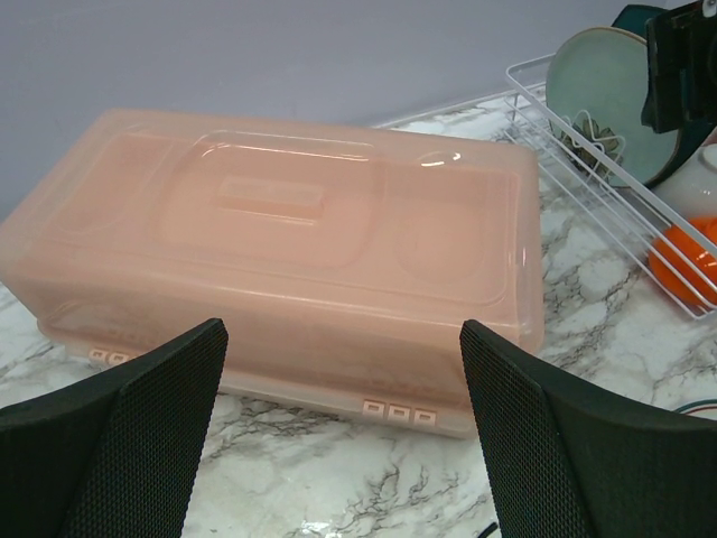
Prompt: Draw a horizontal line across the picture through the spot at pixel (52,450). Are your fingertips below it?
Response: No.

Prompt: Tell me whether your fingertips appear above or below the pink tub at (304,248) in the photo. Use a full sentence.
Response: The fingertips appear below the pink tub at (304,248) in the photo.

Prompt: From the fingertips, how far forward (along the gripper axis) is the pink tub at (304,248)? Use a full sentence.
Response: For the fingertips to be even with the pink tub at (304,248), the arm must advance 13.1 centimeters.

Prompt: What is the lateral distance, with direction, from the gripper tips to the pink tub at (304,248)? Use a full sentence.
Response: The arm's lateral step to align the jaws with the pink tub at (304,248) is 3.4 centimeters to the left.

